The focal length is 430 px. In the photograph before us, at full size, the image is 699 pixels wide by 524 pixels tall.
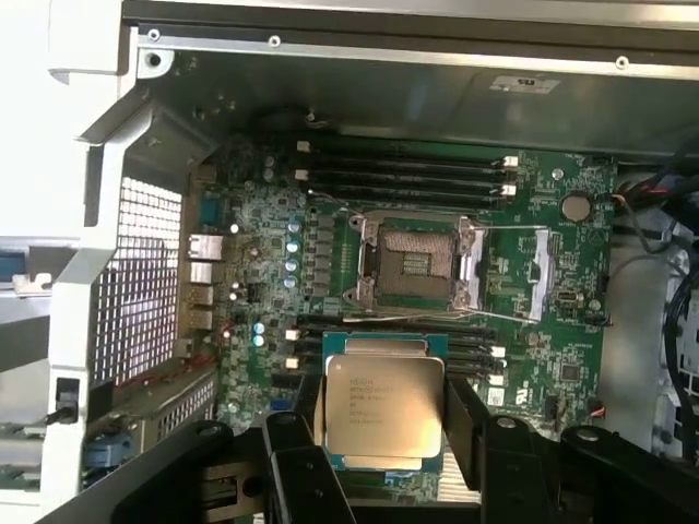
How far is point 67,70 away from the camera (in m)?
0.179

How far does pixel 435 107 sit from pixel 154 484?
0.241 meters

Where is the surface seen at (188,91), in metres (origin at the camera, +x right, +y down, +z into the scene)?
(-0.080, -0.088, 0.214)

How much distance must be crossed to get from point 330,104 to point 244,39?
9.1cm

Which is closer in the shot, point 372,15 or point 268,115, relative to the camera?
point 372,15

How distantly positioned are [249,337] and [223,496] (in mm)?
240

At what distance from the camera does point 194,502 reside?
91 millimetres

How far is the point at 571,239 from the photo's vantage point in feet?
1.047

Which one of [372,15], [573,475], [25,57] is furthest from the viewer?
[25,57]

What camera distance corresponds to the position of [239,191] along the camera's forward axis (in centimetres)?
33.0

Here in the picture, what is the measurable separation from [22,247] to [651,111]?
42.0 centimetres

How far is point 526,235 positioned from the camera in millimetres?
321

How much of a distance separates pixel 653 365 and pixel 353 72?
0.317 meters

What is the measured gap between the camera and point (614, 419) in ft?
1.096

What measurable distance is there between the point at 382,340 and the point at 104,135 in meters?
0.155

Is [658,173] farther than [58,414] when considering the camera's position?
Yes

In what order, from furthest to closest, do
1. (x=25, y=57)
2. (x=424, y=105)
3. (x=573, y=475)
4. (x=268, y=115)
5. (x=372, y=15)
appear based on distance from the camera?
(x=25, y=57), (x=268, y=115), (x=424, y=105), (x=372, y=15), (x=573, y=475)

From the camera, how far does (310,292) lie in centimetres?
32.6

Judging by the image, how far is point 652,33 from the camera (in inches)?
6.69

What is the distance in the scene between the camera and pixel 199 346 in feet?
1.056

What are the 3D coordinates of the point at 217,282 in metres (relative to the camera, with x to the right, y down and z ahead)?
(-0.097, 0.011, 0.318)

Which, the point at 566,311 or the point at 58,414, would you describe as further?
the point at 566,311

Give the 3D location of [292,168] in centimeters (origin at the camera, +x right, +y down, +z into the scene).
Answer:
(-4.3, -7.5, 32.5)
